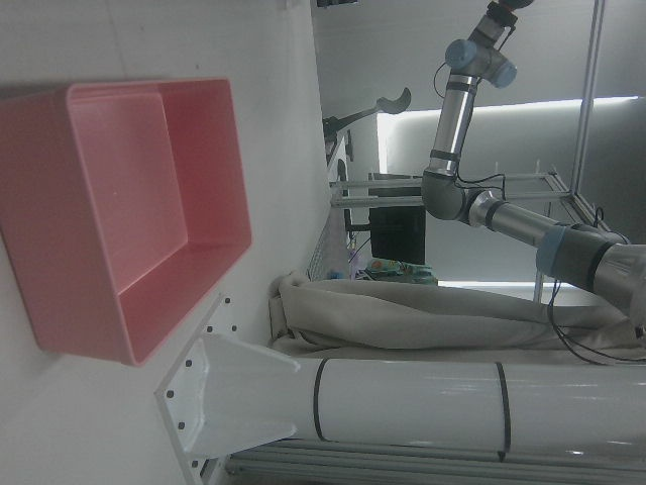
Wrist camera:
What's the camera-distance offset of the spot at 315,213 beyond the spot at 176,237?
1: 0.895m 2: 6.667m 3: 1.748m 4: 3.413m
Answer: 1: 0.895m
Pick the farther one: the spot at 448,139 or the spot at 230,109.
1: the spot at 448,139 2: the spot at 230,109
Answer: 1: the spot at 448,139
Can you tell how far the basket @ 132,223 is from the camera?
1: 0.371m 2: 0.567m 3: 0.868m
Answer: 2: 0.567m
